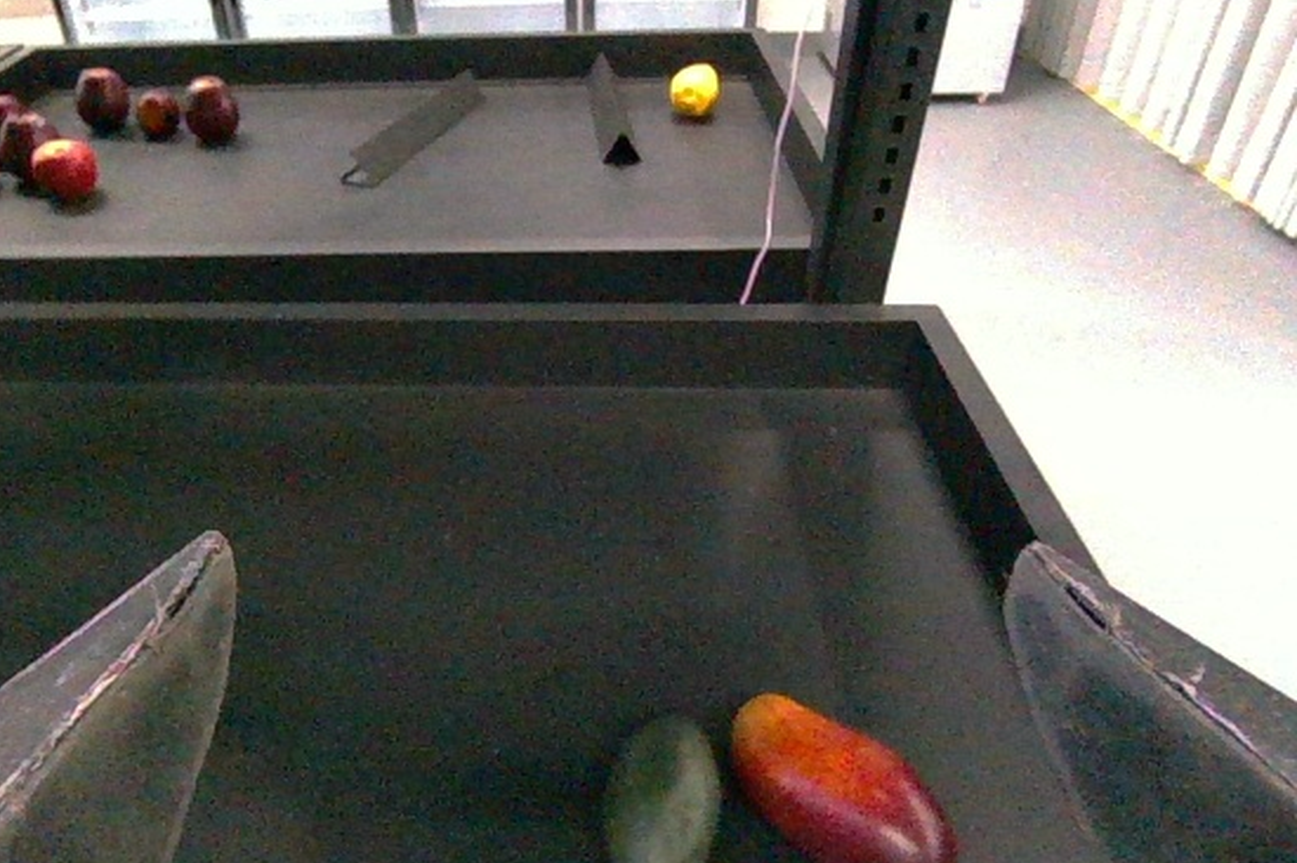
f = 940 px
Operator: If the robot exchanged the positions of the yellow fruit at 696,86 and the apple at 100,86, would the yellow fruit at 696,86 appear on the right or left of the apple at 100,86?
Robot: Left.
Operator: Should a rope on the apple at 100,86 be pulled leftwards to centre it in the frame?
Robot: No.
